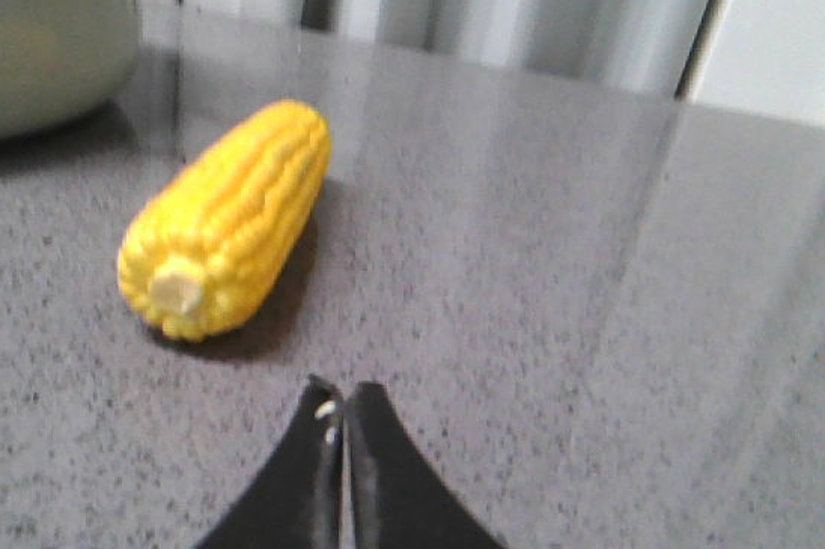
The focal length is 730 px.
**Question:** The pot at (x=0, y=21) is the target. Which way does the corn at (x=203, y=251) have to move in the image to reach it, right or left?
**Answer:** left

**Question:** To land on the corn at (x=203, y=251), should the pot at (x=0, y=21) move up or down on screen?
**Answer:** down

